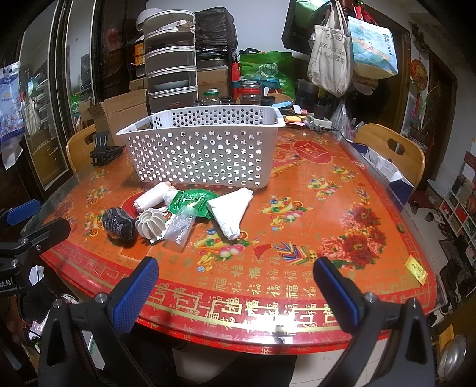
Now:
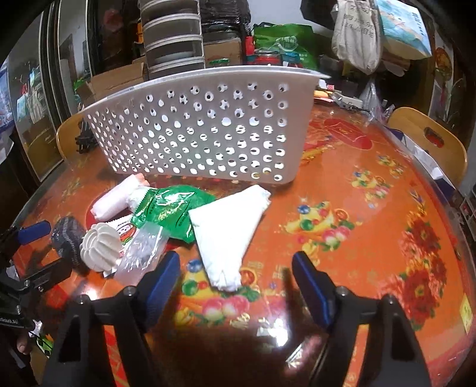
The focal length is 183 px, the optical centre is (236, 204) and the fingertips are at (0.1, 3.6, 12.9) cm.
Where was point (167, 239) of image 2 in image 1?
[195, 217]
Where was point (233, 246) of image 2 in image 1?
[234, 217]
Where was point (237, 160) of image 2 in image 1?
[233, 174]
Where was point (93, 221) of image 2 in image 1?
[136, 210]
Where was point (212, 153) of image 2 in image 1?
[217, 169]
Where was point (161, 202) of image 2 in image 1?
[188, 198]
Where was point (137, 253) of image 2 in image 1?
[181, 223]
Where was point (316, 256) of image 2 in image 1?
[281, 224]
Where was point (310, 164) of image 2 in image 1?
[279, 175]
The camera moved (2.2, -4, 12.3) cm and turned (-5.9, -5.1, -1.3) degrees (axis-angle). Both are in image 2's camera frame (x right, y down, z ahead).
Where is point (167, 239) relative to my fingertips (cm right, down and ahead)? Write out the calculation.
Match in image 1: (195, 217)
Lens distortion: small
Without the rotation = (195, 217) rotated by (5.9, 5.1, 1.3) degrees = (212, 197)
Shift in x = 212 − 167 = 45 px
Pixels from centre = 212 − 236 = -24 px
Depth = (focal length × move right − pixels from centre × move ahead) ÷ shift = (183 × 2.2 − (-24) × 12.3) ÷ 45 = (402.6 − (-295.2)) ÷ 45 = 697.8 ÷ 45 = 15.5 cm
Right of the camera ≈ -6.3 cm
Down from the camera ≈ 3.2 cm
From the fingertips = (right, down, depth) − fingertips = (-6.3, 3.2, 15.5) − (0.1, 3.6, 12.9) = (-6.4, -0.4, 2.6) cm
Between the fingers? no
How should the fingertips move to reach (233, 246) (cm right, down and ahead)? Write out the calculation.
Match in image 1: (234, 217)
Lens distortion: small
Without the rotation = (234, 217) rotated by (5.9, 5.1, 1.3) degrees = (250, 198)
Shift in y = 198 − 246 = -48 px
Pixels from centre = 198 − 204 = -6 px
Depth = (focal length × move down − pixels from centre × move ahead) ÷ shift = (183 × (-4) − (-6) × 12.3) ÷ (-48) = (-732 − (-73.8)) ÷ (-48) = -658.2 ÷ (-48) = 13.7 cm
Right of the camera ≈ -0.2 cm
Down from the camera ≈ 3.3 cm
From the fingertips = (right, down, depth) − fingertips = (-0.2, 3.3, 13.7) − (0.1, 3.6, 12.9) = (-0.3, -0.3, 0.8) cm
Between the fingers? maybe
